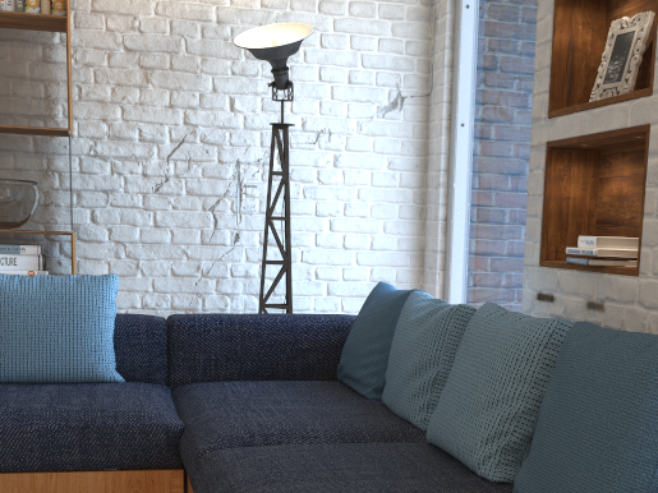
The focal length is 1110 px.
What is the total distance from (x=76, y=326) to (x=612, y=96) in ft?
6.47

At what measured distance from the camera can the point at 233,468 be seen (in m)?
2.67

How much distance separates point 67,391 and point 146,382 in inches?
17.7

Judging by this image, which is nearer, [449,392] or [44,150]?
[449,392]

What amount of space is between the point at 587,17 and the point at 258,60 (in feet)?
6.88

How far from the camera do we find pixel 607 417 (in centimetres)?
195

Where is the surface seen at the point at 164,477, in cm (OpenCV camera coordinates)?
(-51, 70, 340)

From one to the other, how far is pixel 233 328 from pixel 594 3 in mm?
1726

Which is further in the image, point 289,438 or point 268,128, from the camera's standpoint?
point 268,128

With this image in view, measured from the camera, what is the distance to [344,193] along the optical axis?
17.4ft

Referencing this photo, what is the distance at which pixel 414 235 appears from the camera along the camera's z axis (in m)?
5.39

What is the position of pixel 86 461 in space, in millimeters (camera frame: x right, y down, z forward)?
(-725, 642, 3339)

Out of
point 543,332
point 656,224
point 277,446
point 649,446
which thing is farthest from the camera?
point 277,446

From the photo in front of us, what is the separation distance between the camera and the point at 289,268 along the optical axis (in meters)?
4.85

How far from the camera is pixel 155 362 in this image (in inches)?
164

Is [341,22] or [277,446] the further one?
[341,22]

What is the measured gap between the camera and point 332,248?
5.31 metres

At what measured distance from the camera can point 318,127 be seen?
5289mm

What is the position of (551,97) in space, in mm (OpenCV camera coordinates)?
(668, -440, 3426)

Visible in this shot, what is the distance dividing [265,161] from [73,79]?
2.87ft

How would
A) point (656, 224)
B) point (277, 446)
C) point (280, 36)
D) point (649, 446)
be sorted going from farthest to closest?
point (280, 36) → point (277, 446) → point (656, 224) → point (649, 446)

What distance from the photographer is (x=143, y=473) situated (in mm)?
3385

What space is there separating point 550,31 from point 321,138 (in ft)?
6.46
